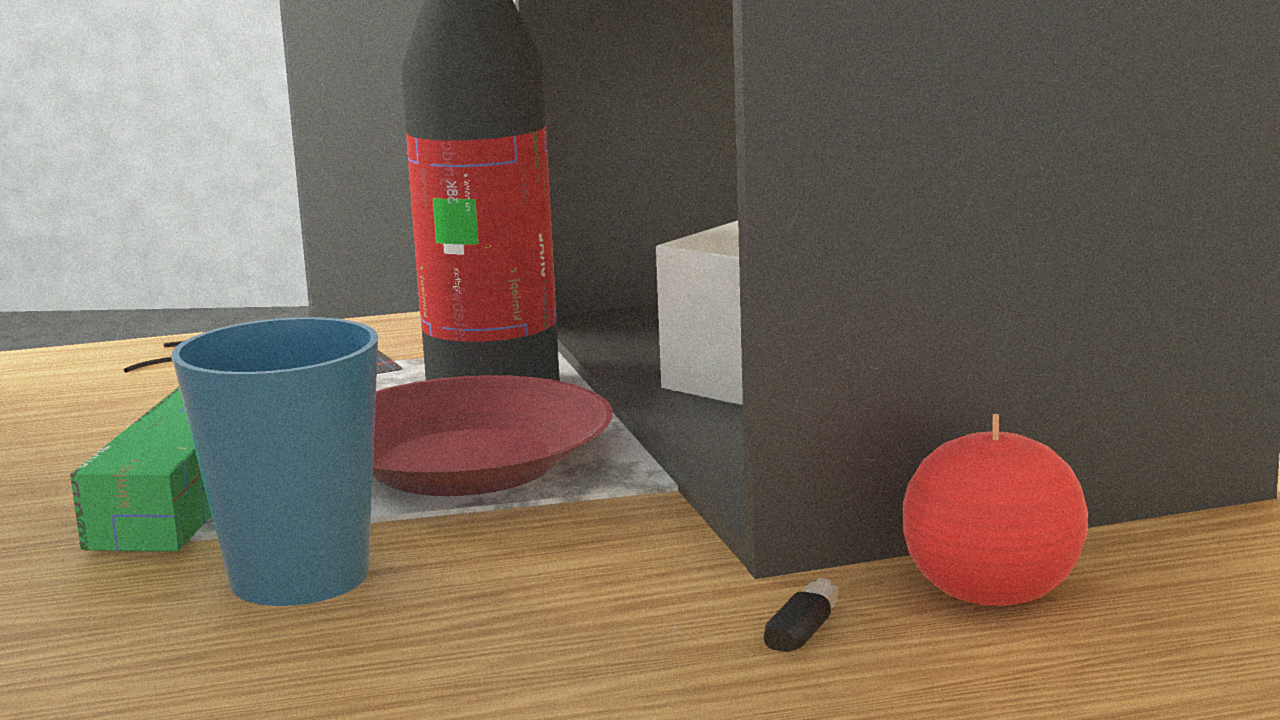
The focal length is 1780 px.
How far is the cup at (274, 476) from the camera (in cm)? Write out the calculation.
True size ≈ 12.6 cm
Edge pixels: (274, 319), (274, 605)
Size in pixels = 605 - 319 = 286 px
Distance = focal length * true size / size in pixels = 1780 * 12.6 / 286 = 78.4 cm
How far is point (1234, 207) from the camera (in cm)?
76.8
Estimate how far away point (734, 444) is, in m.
0.884
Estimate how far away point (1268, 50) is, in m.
0.752
